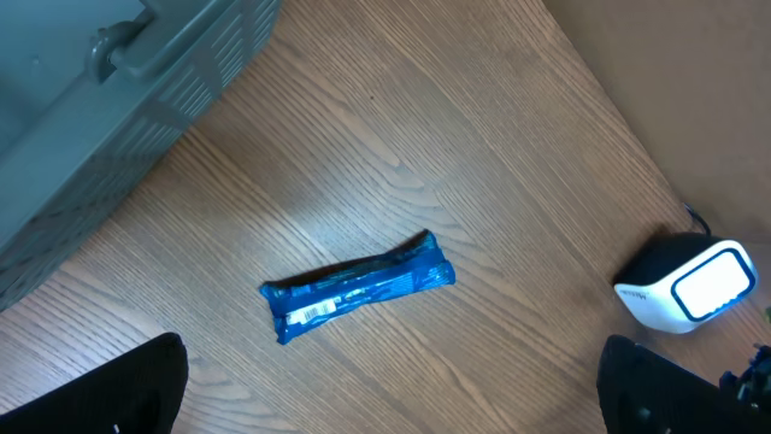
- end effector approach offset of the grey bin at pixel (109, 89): 0.098m
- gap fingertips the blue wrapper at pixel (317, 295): 0.293m
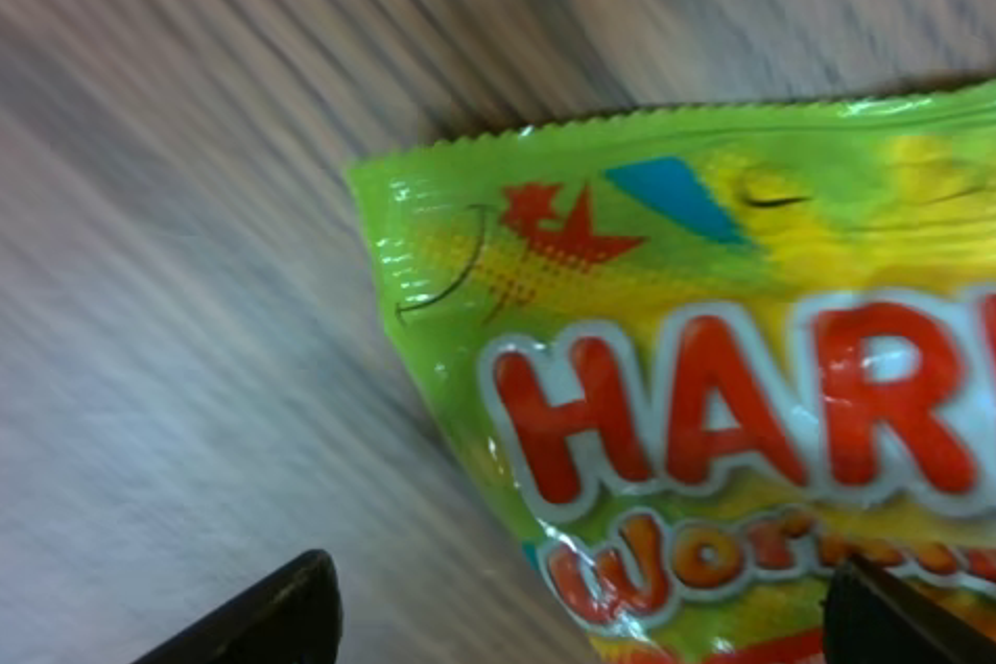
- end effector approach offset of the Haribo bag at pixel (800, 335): 0.012m
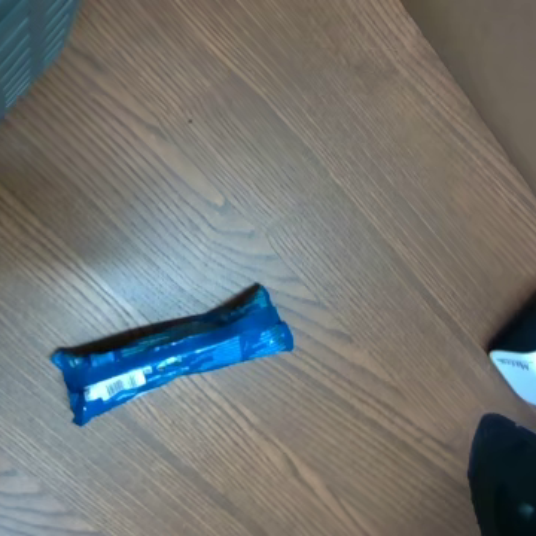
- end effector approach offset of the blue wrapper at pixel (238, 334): 0.266m
